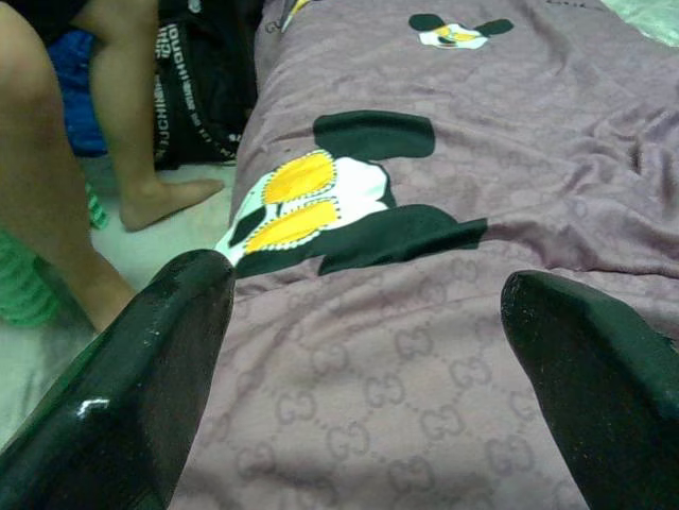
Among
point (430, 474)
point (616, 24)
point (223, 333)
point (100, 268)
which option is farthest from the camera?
point (100, 268)

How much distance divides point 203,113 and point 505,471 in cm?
106.6

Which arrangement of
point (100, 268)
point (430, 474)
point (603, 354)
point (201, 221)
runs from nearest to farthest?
point (603, 354), point (430, 474), point (100, 268), point (201, 221)

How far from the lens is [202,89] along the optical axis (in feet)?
3.404

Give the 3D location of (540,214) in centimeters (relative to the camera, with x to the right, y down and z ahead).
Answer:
(11.5, -2.4, 25.1)

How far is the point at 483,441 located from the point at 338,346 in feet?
0.225

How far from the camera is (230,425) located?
0.179 metres

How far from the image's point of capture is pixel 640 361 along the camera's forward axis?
6.1 centimetres

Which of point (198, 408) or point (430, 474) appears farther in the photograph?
point (430, 474)

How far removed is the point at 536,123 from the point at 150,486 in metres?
0.410

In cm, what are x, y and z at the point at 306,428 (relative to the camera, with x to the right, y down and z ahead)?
(-1.4, 6.8, 16.9)

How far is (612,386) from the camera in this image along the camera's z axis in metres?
0.063

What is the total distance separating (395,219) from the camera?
27.4 cm

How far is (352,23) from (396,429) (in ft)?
2.002

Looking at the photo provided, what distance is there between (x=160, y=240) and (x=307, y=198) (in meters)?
0.722

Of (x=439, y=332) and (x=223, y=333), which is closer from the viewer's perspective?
(x=223, y=333)

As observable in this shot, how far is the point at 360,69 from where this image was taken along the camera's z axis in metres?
0.498

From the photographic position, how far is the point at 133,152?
2.793ft

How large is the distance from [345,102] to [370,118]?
56 mm

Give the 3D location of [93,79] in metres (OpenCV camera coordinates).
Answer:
(-0.453, -0.319, 0.783)

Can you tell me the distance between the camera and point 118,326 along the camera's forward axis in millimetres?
66

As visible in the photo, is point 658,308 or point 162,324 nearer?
point 162,324

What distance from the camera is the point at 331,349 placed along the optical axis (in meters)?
0.191
